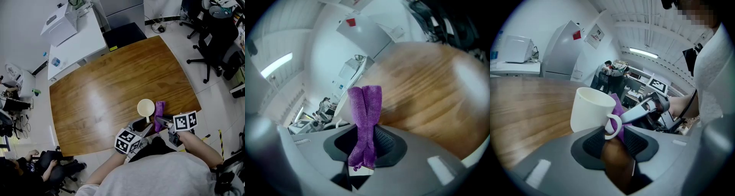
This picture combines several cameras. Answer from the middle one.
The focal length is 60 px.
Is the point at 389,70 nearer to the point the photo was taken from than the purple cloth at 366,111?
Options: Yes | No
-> No
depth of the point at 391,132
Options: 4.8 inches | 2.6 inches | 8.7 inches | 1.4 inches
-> 2.6 inches
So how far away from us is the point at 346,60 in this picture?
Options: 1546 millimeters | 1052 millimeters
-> 1546 millimeters
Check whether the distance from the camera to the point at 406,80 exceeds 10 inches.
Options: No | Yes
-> No
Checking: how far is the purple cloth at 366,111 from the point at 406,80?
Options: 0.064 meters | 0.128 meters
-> 0.128 meters
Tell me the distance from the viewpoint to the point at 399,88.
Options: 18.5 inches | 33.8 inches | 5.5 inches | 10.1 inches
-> 5.5 inches
